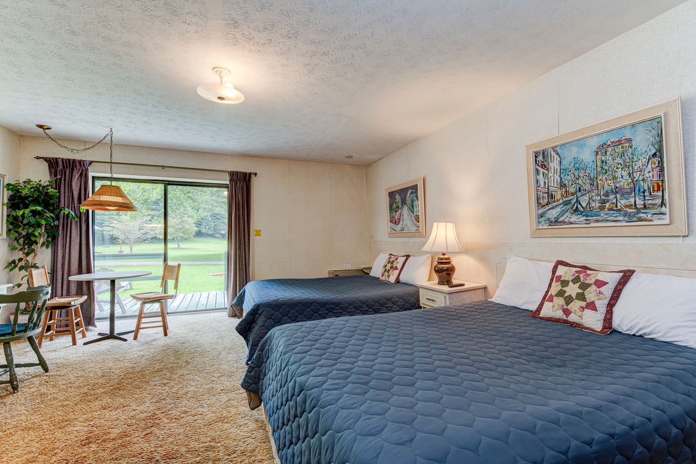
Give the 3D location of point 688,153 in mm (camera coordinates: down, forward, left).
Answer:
(-453, 1808, -1954)

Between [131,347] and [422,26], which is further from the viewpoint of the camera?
[131,347]

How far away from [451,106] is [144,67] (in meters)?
2.74

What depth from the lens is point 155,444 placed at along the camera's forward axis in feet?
6.10

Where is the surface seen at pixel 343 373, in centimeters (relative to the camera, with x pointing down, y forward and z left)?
(60, 133, 2)

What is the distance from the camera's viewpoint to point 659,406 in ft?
3.55

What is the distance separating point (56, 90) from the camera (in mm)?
2793

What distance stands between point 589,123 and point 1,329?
486 centimetres

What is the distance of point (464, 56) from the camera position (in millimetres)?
2338

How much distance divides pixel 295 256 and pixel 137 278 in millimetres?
2424

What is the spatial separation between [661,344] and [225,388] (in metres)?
2.81

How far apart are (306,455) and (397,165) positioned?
13.7 ft

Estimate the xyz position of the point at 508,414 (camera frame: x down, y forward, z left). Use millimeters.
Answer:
(572, 986, -503)

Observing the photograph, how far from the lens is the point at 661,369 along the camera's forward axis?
4.25ft

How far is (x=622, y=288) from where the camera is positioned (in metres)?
1.88

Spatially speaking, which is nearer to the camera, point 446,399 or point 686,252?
point 446,399

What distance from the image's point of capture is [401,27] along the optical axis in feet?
6.60

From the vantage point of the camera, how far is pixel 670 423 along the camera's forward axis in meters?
1.05

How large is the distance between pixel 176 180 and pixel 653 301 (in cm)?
547

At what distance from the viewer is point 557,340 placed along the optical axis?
1689 mm

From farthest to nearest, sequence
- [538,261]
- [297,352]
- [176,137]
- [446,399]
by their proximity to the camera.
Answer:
[176,137] > [538,261] > [297,352] > [446,399]

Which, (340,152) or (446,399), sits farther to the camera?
(340,152)

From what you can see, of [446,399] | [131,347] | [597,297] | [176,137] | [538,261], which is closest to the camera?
[446,399]
